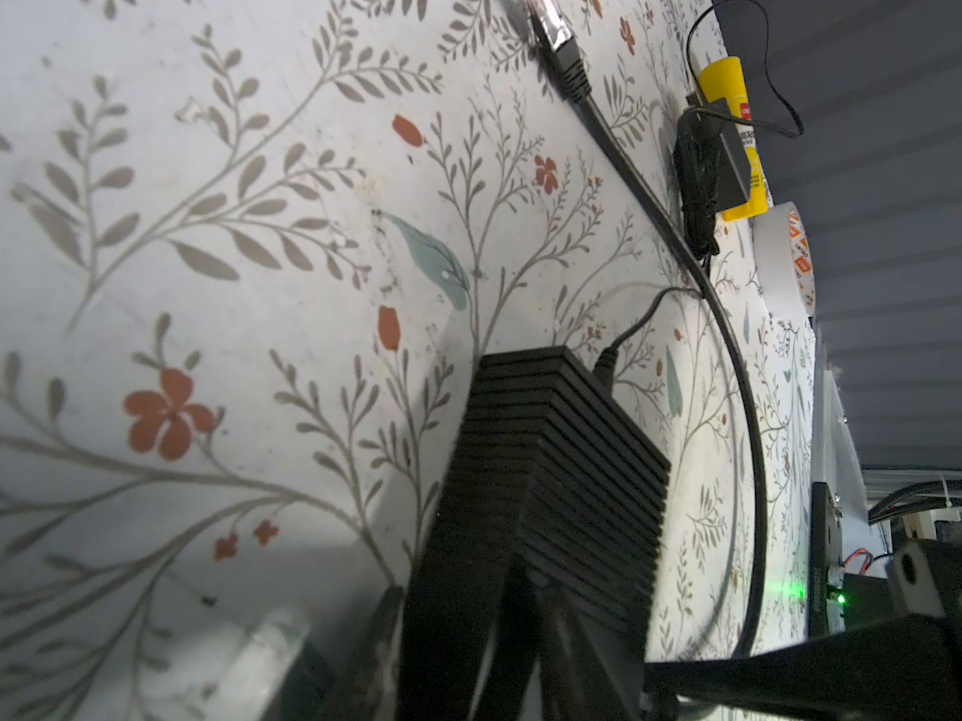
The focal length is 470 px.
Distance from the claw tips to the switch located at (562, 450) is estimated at four centimetres.
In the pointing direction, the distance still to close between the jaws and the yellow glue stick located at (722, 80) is twenty-seven centimetres.
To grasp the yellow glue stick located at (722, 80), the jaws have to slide right.
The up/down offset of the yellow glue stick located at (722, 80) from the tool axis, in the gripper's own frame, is nine centimetres up.
